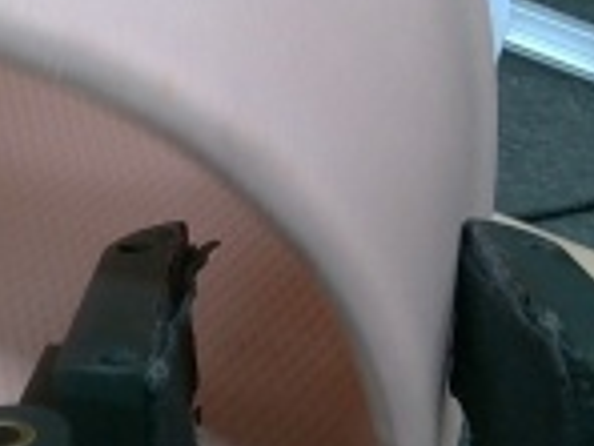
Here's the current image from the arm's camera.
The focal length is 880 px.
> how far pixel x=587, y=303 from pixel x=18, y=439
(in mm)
Approx. 53mm.
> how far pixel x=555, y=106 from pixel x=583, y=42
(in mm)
Approx. 116mm.
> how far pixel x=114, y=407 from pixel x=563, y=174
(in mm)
Approx. 1115mm.
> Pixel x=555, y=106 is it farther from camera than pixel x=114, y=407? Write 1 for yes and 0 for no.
1
